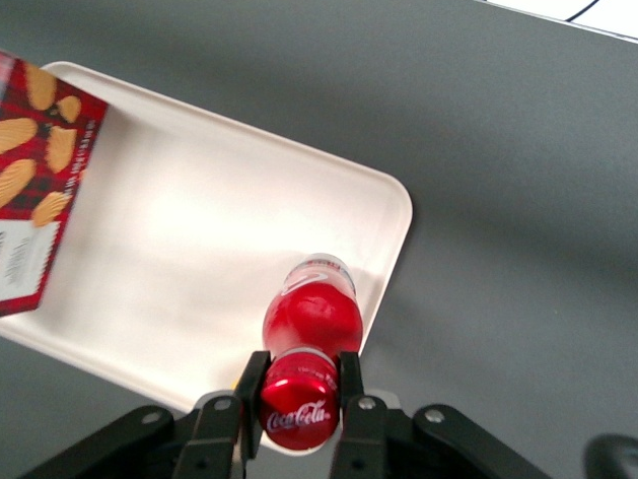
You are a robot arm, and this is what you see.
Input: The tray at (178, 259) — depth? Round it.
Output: Estimated at 0.37 m.
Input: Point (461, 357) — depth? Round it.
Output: Estimated at 0.35 m.
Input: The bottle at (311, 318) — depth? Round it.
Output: Estimated at 0.17 m.
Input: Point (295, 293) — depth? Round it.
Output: Estimated at 0.19 m.
